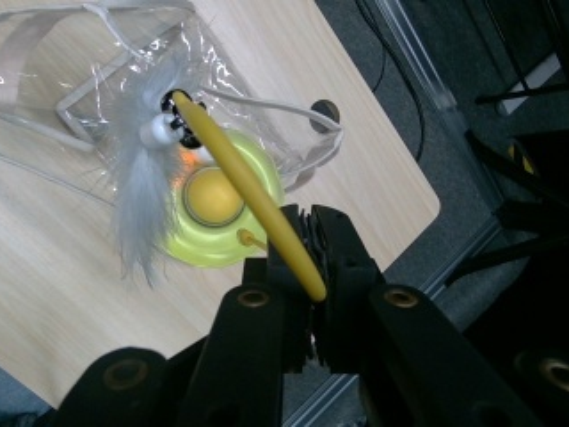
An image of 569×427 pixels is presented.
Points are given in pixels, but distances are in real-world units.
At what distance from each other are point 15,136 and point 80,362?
0.282 m

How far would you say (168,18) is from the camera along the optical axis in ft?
1.496

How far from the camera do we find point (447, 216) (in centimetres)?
145.6

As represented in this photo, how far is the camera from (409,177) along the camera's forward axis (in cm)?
61.3

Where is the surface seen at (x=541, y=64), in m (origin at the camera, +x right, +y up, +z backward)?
(0.961, 0.557, -1.470)

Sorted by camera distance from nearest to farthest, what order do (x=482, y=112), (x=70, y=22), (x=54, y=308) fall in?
(x=70, y=22), (x=54, y=308), (x=482, y=112)

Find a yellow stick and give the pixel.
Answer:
[251, 191]

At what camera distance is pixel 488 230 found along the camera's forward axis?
1530 millimetres

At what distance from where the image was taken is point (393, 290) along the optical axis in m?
0.075

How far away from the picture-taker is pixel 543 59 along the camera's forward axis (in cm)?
147.9

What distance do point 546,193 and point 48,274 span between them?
4.691 ft

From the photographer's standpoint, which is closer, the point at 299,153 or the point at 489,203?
the point at 299,153

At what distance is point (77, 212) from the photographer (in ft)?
1.480

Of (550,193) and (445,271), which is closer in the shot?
(550,193)

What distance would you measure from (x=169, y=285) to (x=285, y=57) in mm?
339

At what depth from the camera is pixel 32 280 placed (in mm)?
443

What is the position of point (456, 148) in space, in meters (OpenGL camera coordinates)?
(0.626, 0.237, -1.431)

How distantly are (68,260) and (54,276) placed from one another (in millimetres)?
25
